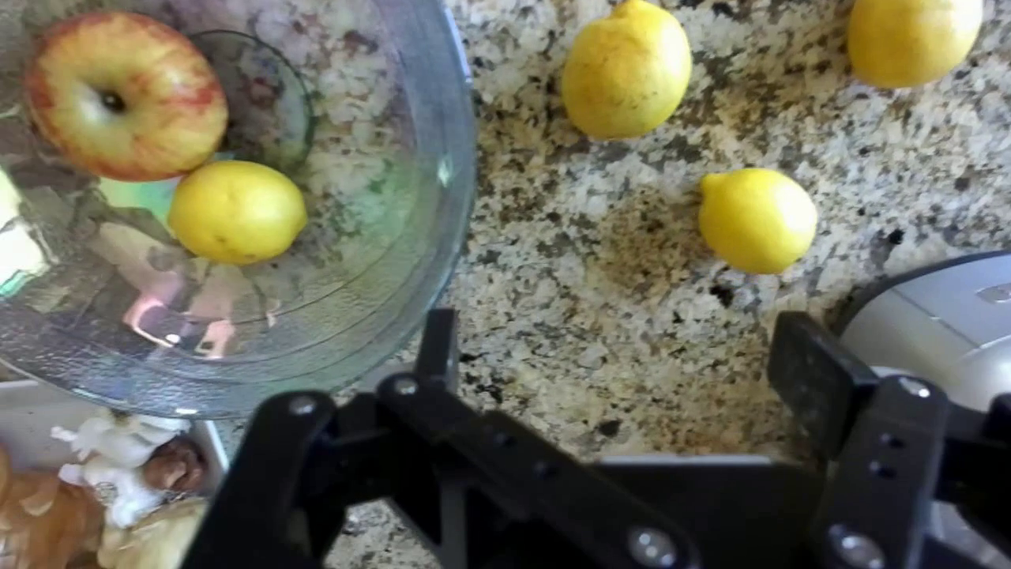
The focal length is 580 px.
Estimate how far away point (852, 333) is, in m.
0.367
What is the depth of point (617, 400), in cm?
42.6
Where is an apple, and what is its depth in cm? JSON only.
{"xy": [124, 96], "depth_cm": 26.9}
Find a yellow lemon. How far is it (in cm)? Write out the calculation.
Pixel: (237, 212)
Edge pixels: (226, 263), (251, 162)
Size in the image = √((251 - 226)² + (263 - 162)²) = 104 px
True size ≈ 5.6 cm
Depth = focal length · true size / size in the image = 580 · 5.6 / 104 = 31.2 cm
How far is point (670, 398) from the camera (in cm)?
42.6
